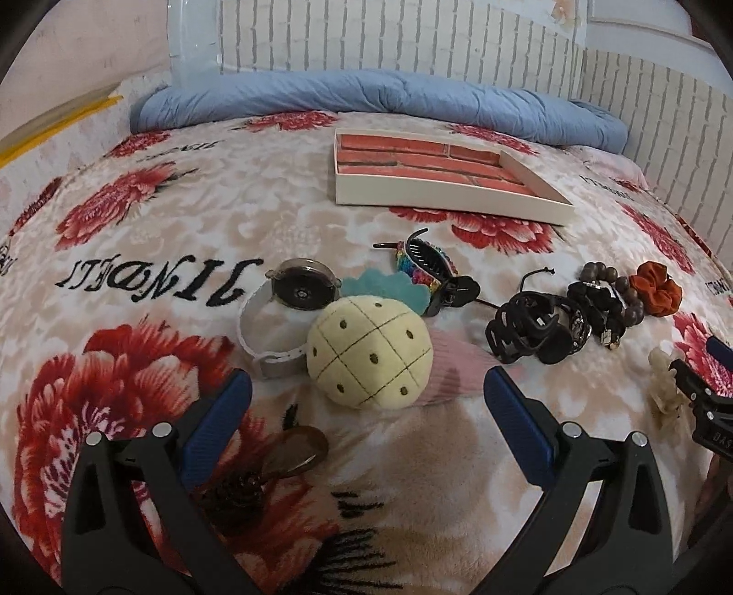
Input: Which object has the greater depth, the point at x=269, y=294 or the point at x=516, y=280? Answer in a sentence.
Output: In this photo, of the point at x=269, y=294 and the point at x=516, y=280, the more distant one is the point at x=516, y=280.
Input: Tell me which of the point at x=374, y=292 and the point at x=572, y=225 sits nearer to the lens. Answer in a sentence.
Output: Of the point at x=374, y=292 and the point at x=572, y=225, the lower depth value goes to the point at x=374, y=292.
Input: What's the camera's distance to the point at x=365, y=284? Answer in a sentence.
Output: The point at x=365, y=284 lies at roughly 153 mm from the camera.
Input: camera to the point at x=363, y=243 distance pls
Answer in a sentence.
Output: Measured from the camera, the point at x=363, y=243 is 248 mm away.
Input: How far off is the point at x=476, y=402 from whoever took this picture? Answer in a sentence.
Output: The point at x=476, y=402 is at a depth of 139 mm.
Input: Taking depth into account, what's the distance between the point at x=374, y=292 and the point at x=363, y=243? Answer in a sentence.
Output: The estimated distance from the point at x=363, y=243 to the point at x=374, y=292 is 109 mm.
